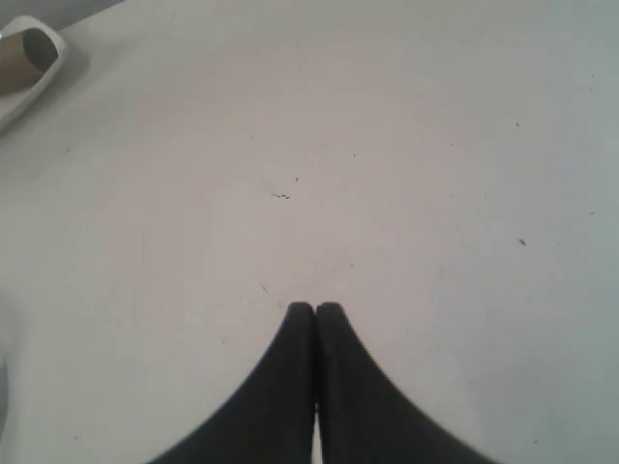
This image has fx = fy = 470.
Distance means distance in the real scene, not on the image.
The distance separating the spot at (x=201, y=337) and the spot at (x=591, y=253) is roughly 19.8 centimeters.
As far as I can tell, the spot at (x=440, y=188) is 26.8 centimeters from the camera.
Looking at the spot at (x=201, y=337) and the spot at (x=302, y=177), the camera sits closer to the spot at (x=201, y=337).
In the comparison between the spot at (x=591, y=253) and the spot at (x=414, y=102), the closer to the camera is the spot at (x=591, y=253).
